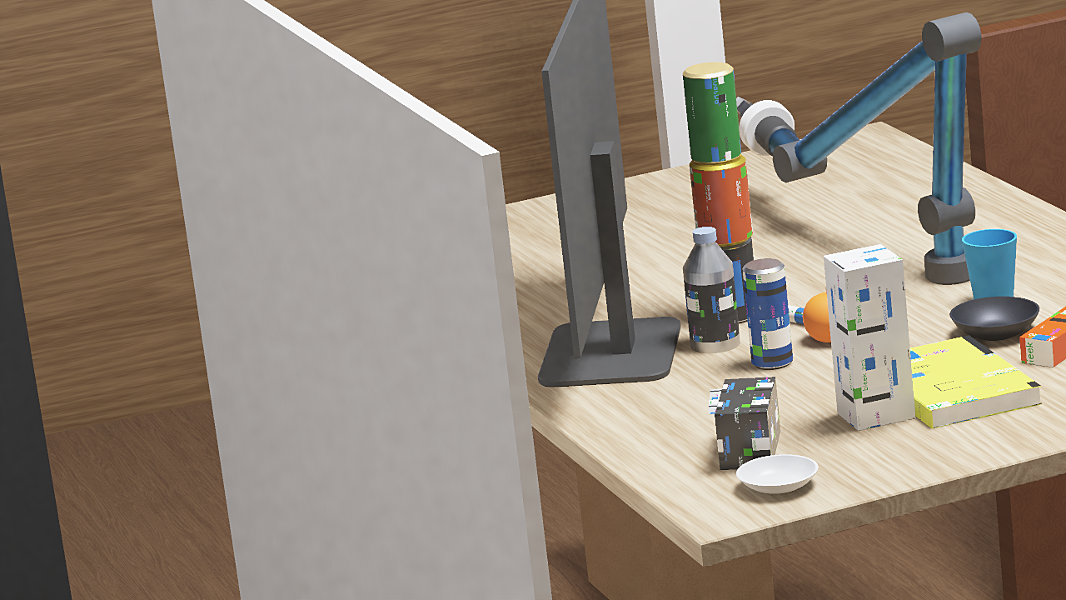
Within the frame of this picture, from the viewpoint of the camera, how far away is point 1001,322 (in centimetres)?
457.4

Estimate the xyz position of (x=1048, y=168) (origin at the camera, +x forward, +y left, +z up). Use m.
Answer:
(5.632, -0.815, 0.207)

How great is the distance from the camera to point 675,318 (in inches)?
185.36

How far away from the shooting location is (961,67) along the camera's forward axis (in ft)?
15.19

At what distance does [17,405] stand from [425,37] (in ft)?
5.96

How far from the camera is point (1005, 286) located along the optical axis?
4.62m

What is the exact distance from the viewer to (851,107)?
15.808 ft

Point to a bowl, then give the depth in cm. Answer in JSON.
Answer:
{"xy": [777, 473], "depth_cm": 416.8}

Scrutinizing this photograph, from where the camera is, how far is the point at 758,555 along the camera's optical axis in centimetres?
599.1

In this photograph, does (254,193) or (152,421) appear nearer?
(254,193)

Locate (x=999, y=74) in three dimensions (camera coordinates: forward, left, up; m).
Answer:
(5.555, -0.727, 0.351)

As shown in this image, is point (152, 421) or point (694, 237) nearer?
point (694, 237)

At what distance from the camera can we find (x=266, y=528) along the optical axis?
16.652 feet

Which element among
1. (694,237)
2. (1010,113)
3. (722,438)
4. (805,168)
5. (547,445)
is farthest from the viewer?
(547,445)

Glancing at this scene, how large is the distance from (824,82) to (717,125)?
3.01 m

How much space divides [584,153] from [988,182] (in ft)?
2.96

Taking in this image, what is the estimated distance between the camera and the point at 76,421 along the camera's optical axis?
730.4 centimetres

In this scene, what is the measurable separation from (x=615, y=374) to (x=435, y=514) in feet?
1.31
